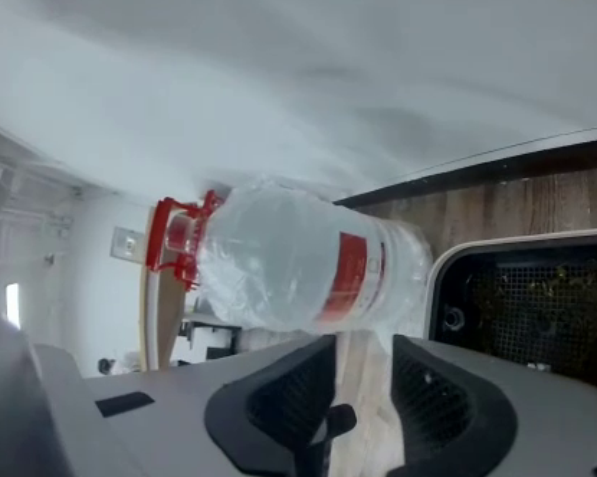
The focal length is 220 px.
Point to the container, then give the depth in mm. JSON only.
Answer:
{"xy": [295, 263], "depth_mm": 333}

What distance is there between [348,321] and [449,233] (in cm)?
28.7

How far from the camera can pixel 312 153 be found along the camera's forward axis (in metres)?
0.476

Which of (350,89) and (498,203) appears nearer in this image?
(350,89)

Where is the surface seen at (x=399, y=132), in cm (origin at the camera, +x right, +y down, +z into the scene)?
(15.6, -17.4, 30.4)

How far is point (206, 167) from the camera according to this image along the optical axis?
79.4 cm

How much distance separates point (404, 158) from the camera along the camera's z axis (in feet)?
1.223

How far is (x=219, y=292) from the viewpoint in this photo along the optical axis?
0.360 metres

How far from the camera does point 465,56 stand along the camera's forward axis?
0.132m

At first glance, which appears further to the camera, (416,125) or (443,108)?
(416,125)

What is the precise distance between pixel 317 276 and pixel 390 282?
0.144 meters

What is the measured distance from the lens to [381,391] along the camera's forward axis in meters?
0.493

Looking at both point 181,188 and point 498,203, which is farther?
point 181,188

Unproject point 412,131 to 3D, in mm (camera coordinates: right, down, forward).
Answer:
(171, -171, 286)

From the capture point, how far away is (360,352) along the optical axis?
0.587m

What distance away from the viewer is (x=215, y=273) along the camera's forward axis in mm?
348

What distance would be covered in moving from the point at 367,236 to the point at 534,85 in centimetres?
33.4

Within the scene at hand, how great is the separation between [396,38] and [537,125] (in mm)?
217
